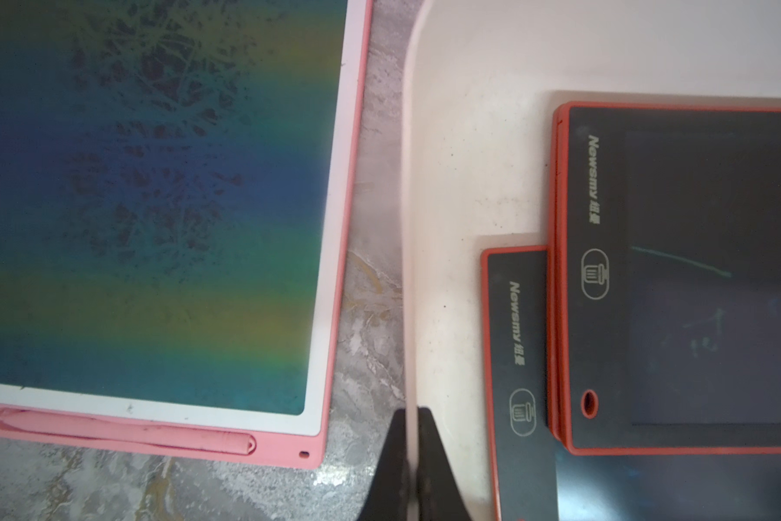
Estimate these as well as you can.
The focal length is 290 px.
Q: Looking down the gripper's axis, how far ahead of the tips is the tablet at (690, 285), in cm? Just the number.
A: 5.1
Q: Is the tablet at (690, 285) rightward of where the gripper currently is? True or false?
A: True.
